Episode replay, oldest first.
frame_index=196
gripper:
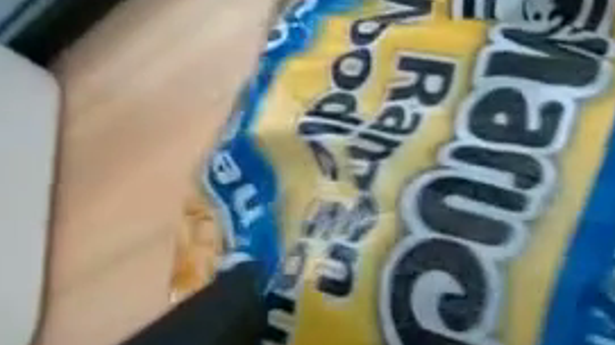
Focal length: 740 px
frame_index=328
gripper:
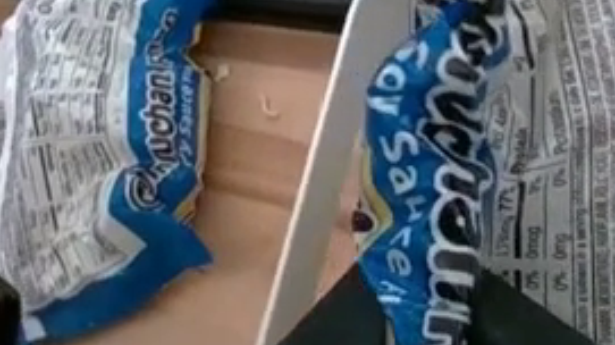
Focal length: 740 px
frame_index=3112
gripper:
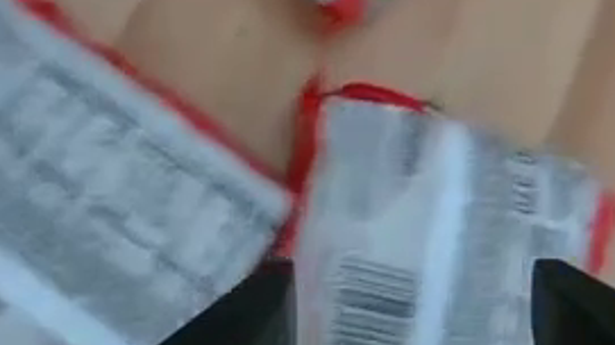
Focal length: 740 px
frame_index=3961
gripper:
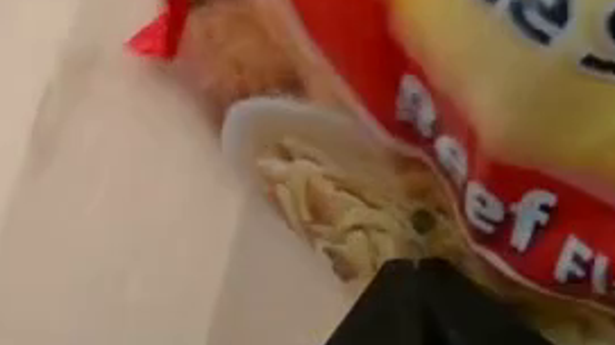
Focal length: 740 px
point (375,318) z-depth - 3.3 in
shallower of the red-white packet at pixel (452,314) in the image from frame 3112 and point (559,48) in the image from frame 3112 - the red-white packet at pixel (452,314) in the image from frame 3112
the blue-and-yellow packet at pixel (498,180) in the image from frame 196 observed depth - 3.0 in
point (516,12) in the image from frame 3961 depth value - 2.7 in
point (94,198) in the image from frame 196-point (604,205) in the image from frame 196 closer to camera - point (604,205) in the image from frame 196
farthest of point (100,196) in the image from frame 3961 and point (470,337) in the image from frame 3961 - point (100,196) in the image from frame 3961
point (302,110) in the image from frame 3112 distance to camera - 8.0 in
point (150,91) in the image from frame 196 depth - 10.1 in
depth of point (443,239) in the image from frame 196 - 3.0 in
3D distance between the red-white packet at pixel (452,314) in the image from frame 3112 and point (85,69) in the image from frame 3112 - 4.4 in
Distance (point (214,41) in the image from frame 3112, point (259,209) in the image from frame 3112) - 2.5 in
